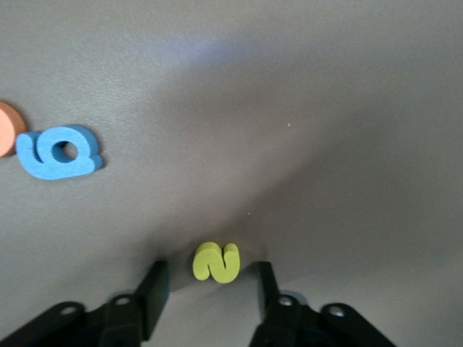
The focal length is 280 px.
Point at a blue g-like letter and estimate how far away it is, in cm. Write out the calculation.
Position in the image: (58, 151)
Edge pixels: (19, 159), (98, 146)
Apparent span = √((98 - 19)² + (159 - 146)²) = 80 px
Real span ≈ 3.6 cm
Distance = focal length · real span / apparent span = 280 · 3.6 / 80 = 12.6 cm
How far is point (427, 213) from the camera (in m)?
0.15
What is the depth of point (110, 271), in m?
0.15
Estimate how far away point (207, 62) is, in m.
0.13
